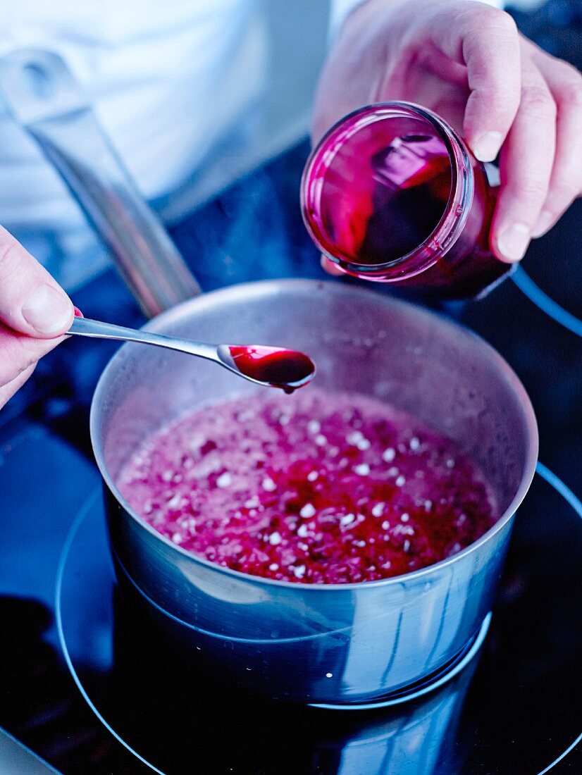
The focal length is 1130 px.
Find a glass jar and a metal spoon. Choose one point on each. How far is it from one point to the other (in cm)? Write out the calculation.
Glass jar: pixel (403, 201), depth ≈ 39.7 cm
Metal spoon: pixel (223, 354), depth ≈ 39.9 cm
Offset across the image ≈ 8.3 cm
Depth offset = 39.9 - 39.7 = 0.2 cm
Straight-line distance = √(offset across the image² + depth offset²) = √(8.3² + 0.2²) = 8.3 cm
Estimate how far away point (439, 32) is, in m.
0.42
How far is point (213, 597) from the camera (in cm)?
33.4
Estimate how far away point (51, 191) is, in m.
0.52
